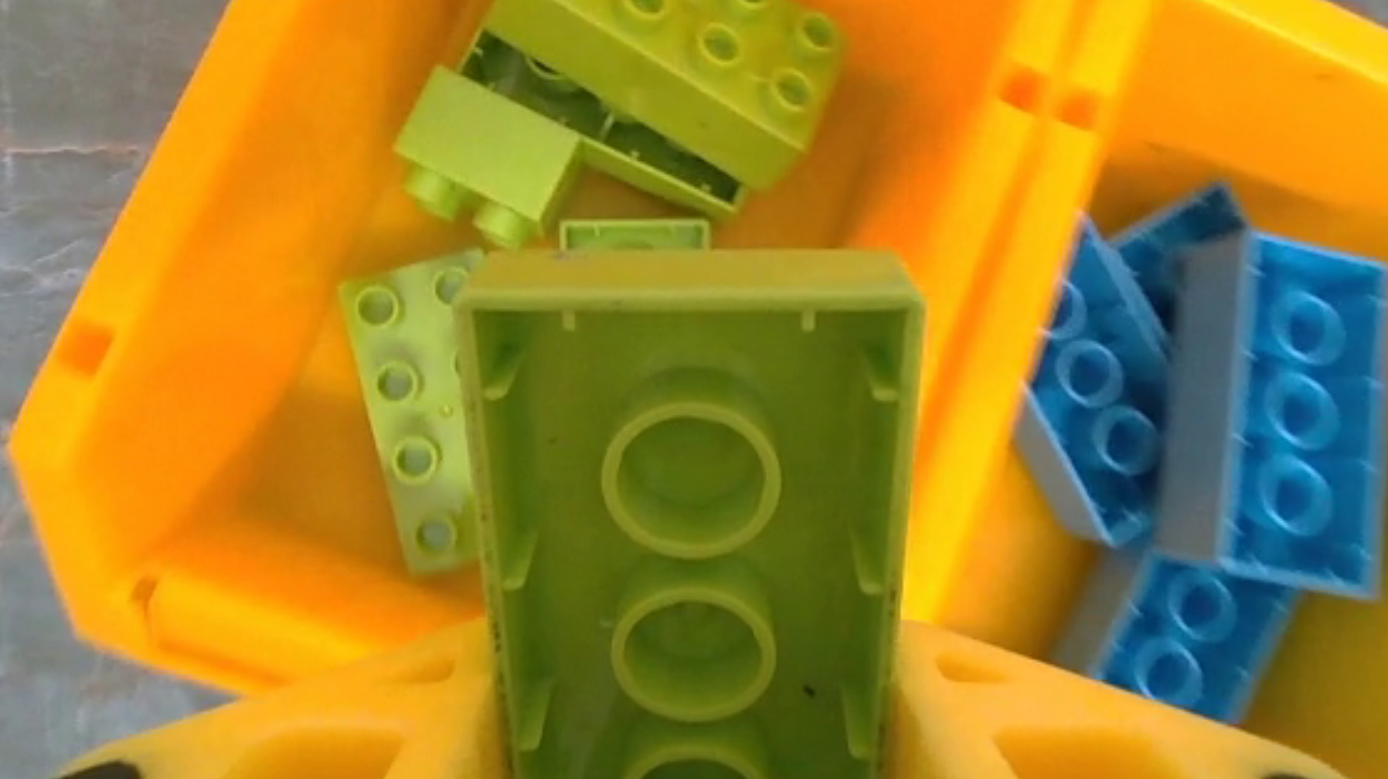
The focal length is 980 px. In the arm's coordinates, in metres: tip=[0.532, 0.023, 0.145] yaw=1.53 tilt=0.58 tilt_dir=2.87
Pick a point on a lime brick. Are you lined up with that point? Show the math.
Lime brick: at (695, 526)
Where the gripper would land: (694, 665)
Gap right in the picture ≈ -0.002 m
Gap up in the picture ≈ 0.015 m
Picture right, in the arm's axes = (cos(yaw), sin(yaw)) = (cos(1.53), sin(1.53)) = (0.041, 0.999)
Picture up, in the arm's axes = (-sin(yaw), cos(yaw)) = (-0.999, 0.041)
Move = gap right · picture right + gap up · picture up = -0.002 · (0.041, 0.999) + 0.015 · (-0.999, 0.041) = (-0.015, -0.001) m
Goal = tip + move = (0.532, 0.023) + (-0.015, -0.001) = (0.517, 0.022) m
Distance to move = √((-0.015)² + (-0.001)²) = 0.015 m
Lined up (within 0.02 m)? 0.015 < 0.02, so yes
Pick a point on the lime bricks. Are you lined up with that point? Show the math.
Lime bricks: at (657, 28)
Where the gripper would land: (694, 665)
Gap right in the picture ≈ 0.005 m, after correcting for the viewing angle (in raw pixels, the point is left of the landing spot)
Gap up in the picture ≈ 0.094 m
Picture right, in the arm's axes = (cos(yaw), sin(yaw)) = (cos(1.53), sin(1.53)) = (0.041, 0.999)
Picture up, in the arm's axes = (-sin(yaw), cos(yaw)) = (-0.999, 0.041)
Move = gap right · picture right + gap up · picture up = 0.005 · (0.041, 0.999) + 0.094 · (-0.999, 0.041) = (-0.094, 0.009) m
Goal = tip + move = (0.532, 0.023) + (-0.094, 0.009) = (0.438, 0.032) m
Distance to move = √((-0.094)² + 0.009²) = 0.094 m
Lined up (within 0.02 m)? 0.094 ≥ 0.02, so no
